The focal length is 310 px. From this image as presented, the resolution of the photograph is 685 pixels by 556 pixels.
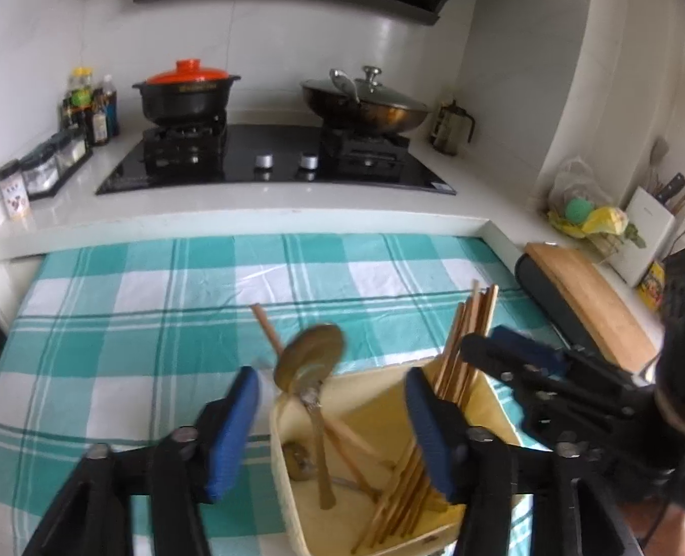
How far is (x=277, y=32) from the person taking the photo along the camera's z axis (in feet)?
2.292

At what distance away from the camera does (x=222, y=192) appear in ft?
1.605

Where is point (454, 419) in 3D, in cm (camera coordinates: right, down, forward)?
(3.6, 4.5, 8.8)

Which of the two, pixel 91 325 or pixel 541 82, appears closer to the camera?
pixel 91 325

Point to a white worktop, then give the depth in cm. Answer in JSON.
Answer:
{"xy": [230, 211], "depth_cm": 45.4}

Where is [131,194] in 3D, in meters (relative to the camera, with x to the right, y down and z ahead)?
(-0.370, -0.154, 0.448)

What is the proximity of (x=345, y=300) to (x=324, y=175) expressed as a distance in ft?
0.948

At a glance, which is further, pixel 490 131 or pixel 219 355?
pixel 490 131

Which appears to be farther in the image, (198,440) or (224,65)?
(224,65)

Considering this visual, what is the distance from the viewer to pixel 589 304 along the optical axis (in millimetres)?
416

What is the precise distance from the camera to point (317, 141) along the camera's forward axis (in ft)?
2.501

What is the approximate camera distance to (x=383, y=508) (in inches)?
8.00

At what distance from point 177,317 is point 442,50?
1.124 m

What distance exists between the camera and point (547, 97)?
596 mm

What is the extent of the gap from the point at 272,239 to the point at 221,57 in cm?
67.6

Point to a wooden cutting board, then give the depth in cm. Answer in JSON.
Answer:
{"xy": [591, 303], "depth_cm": 42.1}

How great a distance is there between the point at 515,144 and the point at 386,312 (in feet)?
2.291

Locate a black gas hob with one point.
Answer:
(277, 160)

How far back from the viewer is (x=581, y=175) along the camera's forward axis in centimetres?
62.9

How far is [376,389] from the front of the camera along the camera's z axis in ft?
0.722
